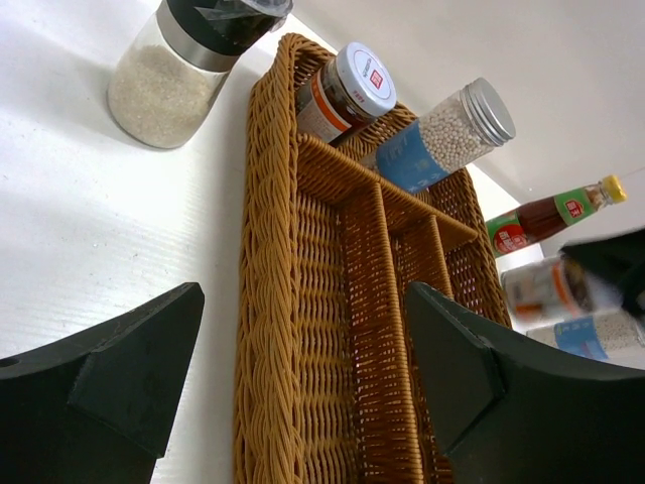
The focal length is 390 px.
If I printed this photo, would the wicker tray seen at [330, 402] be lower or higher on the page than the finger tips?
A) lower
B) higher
A)

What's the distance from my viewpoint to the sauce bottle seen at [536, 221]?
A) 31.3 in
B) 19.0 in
B)

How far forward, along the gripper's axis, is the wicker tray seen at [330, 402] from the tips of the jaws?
0.4 in.

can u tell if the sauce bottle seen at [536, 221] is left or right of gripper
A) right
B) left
A)

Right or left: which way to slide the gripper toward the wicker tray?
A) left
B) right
B)

